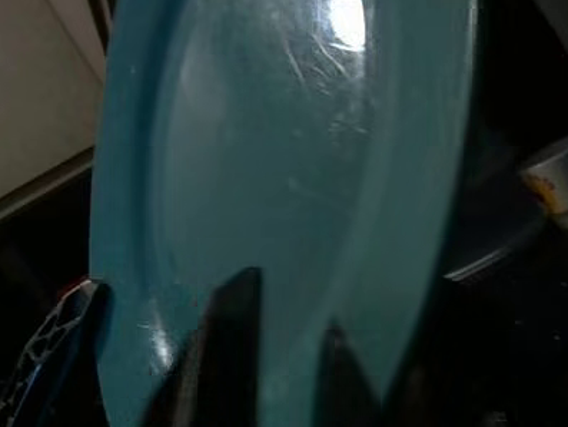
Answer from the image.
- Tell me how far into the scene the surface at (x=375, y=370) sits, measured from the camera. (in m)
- ~0.081 meters
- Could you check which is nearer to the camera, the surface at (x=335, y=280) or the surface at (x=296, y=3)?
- the surface at (x=335, y=280)
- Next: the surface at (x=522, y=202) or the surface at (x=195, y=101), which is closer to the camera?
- the surface at (x=195, y=101)
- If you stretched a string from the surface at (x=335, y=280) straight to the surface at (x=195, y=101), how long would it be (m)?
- ~0.106 meters
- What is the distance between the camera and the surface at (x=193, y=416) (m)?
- ~0.073 meters
